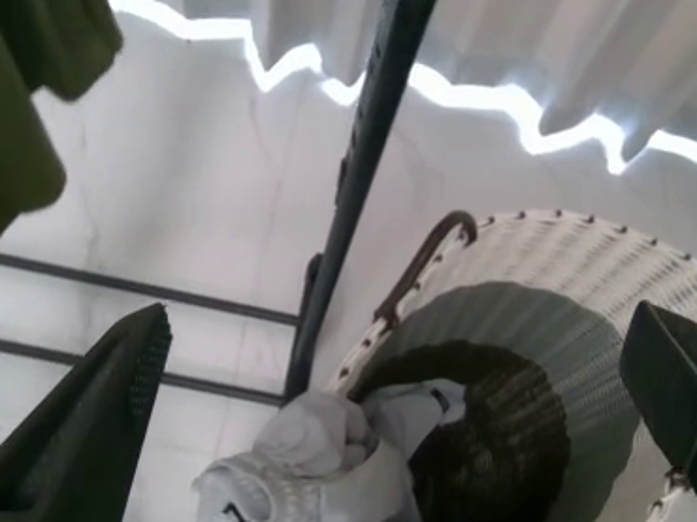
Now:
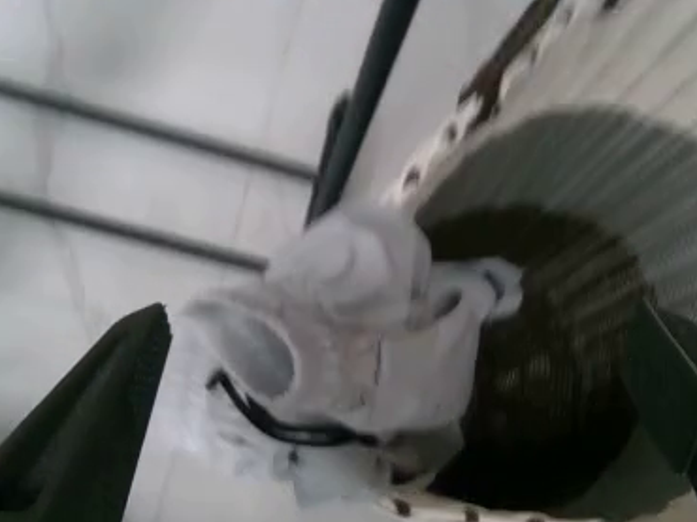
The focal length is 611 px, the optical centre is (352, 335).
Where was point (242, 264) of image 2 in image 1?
[242, 394]
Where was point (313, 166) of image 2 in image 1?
[295, 315]
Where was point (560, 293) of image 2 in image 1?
[495, 401]
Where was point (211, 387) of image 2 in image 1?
[226, 512]
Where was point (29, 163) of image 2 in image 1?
[73, 327]
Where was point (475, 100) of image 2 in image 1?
[382, 319]
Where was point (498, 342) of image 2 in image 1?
[448, 444]
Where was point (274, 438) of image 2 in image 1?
out of view
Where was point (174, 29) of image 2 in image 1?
[181, 212]
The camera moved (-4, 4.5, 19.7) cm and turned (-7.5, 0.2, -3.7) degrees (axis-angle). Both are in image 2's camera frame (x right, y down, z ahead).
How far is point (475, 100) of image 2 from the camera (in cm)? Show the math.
In image 1: (382, 319)
Lens distortion: small
Without the rotation = (382, 319) rotated by (7.5, -0.2, 3.7) degrees = (384, 240)
Shift in y = 240 - 100 = 140 px
Pixels from centre = 240 - 335 = -95 px
Depth = (focal length * move down - pixels from centre * move ahead) / shift = (611 * 4.5 - (-95) * 19.7) / 140 = (2749.5 - (-1871.5)) / 140 = 4621 / 140 = 33.0 cm
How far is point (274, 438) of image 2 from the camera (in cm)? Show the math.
In image 1: out of view, so can't triangulate
Estimated depth ≈ 27.2 cm
